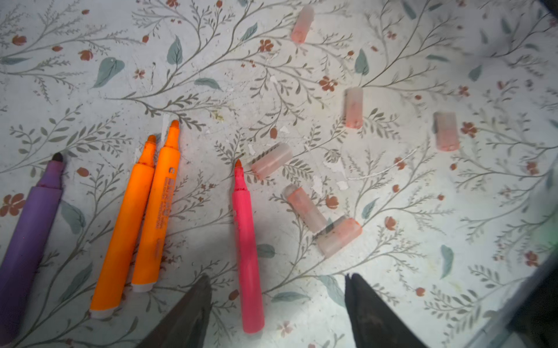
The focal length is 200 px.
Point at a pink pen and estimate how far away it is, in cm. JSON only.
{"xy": [247, 254], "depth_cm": 14.6}
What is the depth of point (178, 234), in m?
0.15
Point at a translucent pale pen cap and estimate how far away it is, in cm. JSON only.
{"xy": [280, 156], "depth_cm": 16.8}
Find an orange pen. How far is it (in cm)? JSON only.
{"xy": [152, 242], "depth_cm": 14.0}
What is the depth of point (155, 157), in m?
0.17
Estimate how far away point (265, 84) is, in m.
0.20
